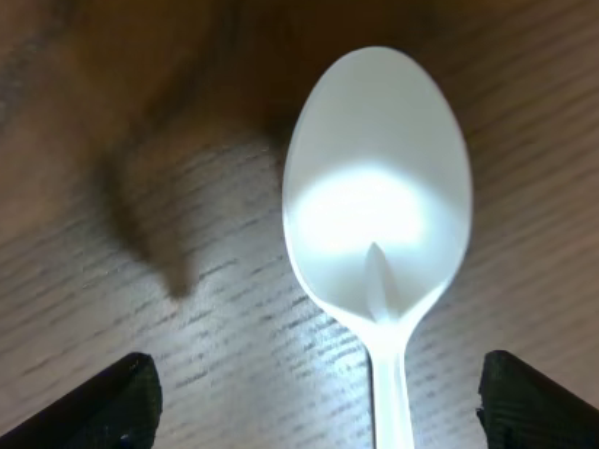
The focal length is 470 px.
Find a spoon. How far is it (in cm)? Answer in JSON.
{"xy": [378, 166], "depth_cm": 9.0}
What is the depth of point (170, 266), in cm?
10.6
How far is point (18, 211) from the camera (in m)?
0.10
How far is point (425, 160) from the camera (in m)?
0.09
